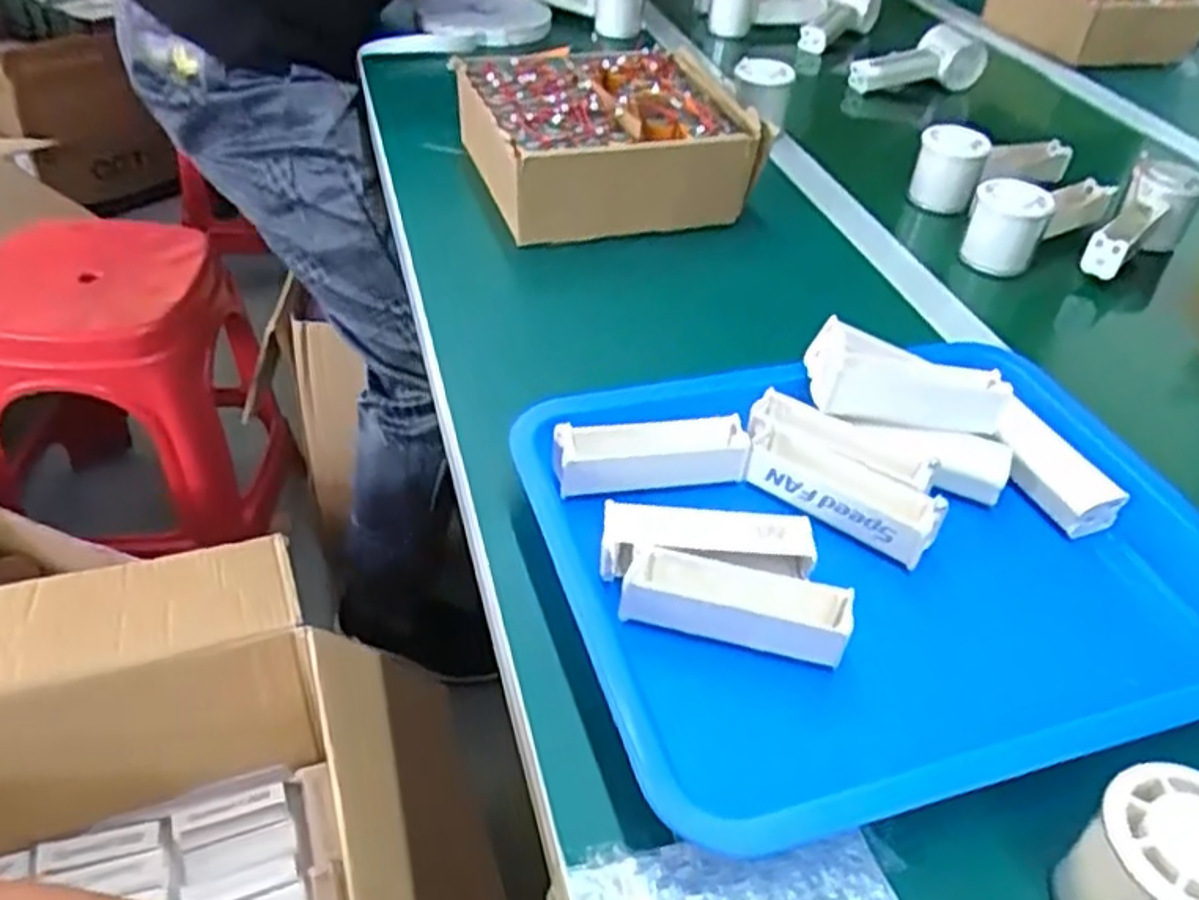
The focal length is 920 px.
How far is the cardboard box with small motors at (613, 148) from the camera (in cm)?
76.4
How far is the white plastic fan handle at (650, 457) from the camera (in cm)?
49.2
